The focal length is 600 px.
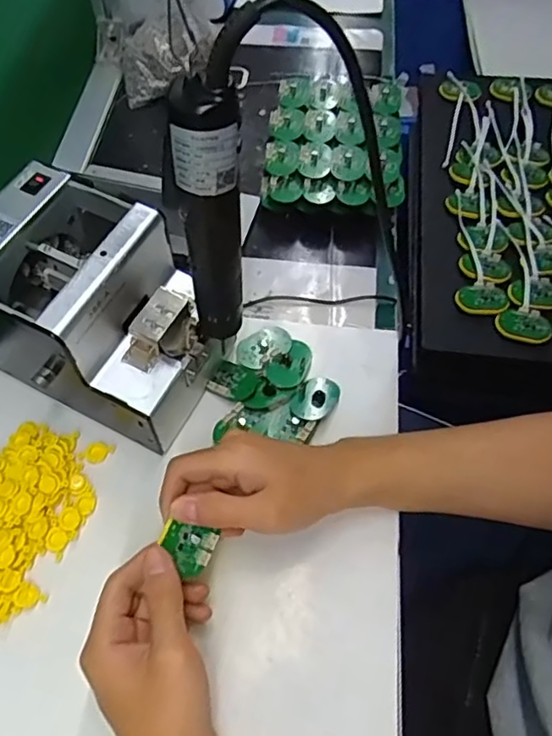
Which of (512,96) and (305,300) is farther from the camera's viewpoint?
(512,96)

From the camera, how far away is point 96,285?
0.399 metres

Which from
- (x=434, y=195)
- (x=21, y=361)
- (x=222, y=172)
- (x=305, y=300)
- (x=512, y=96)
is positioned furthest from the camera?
(x=512, y=96)

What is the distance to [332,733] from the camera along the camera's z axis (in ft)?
1.322

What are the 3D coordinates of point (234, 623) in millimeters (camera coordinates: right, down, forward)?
(-30, 180, 427)

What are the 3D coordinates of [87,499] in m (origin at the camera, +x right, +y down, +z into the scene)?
(-0.149, 0.104, 0.471)

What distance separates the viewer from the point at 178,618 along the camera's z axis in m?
0.357

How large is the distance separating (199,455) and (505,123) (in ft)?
2.085

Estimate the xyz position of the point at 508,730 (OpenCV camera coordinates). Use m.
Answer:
(0.163, 0.254, 0.440)

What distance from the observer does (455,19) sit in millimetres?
1135

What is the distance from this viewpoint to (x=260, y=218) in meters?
0.616

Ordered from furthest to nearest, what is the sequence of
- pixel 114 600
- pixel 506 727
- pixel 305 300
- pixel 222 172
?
pixel 305 300 → pixel 506 727 → pixel 114 600 → pixel 222 172

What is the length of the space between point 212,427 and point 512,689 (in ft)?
0.993

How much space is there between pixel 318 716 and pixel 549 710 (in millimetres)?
145

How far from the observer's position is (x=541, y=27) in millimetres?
1233

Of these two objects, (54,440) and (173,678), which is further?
(54,440)

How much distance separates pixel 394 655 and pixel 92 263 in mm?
343

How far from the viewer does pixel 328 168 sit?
58.3cm

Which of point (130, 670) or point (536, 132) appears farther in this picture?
point (536, 132)

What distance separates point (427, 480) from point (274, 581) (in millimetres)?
133

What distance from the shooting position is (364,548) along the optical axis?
0.455m

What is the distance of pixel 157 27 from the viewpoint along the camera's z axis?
2.295 feet

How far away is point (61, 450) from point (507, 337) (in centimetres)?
45.4
